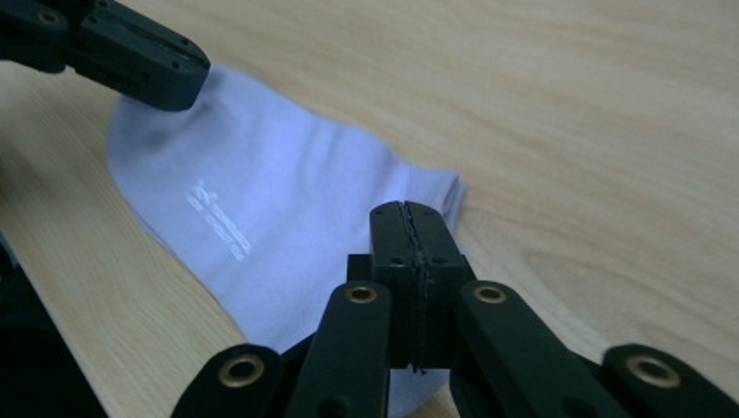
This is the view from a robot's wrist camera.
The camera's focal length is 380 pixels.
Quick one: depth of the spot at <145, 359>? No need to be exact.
I'd say 0.14 meters.
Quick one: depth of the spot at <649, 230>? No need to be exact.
I'd say 0.13 meters.
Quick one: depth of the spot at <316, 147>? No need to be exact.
I'd say 0.17 meters.
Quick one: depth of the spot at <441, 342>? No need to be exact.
I'd say 0.08 meters.
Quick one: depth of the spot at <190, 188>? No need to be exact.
I'd say 0.17 meters.
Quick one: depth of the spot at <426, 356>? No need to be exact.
I'd say 0.08 meters.
